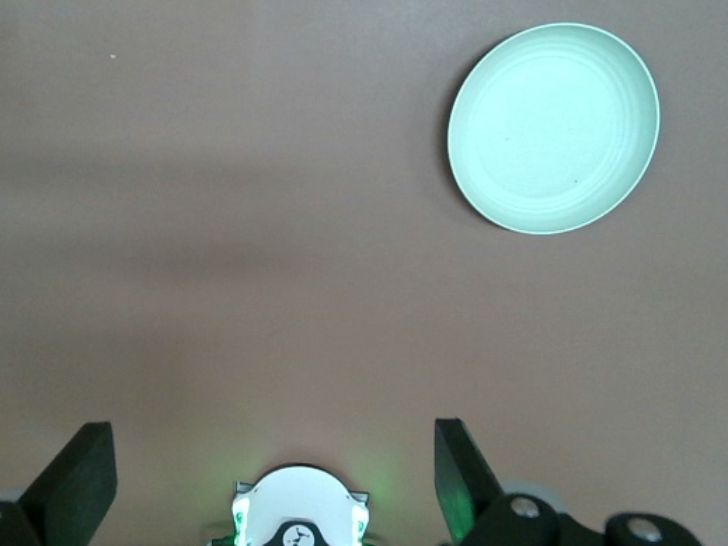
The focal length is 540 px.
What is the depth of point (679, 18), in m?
0.563
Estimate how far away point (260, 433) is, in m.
0.723
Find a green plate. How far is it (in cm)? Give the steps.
Position in the image: (554, 117)
Endpoints: (474, 207), (632, 49)
Size in the image = sqrt((632 - 474)^2 + (207 - 49)^2) = 223 px
Actual size ≈ 22.7 cm
Depth = focal length * actual size / size in the image = 540 * 22.7 / 223 = 55.0 cm
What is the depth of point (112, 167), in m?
0.631
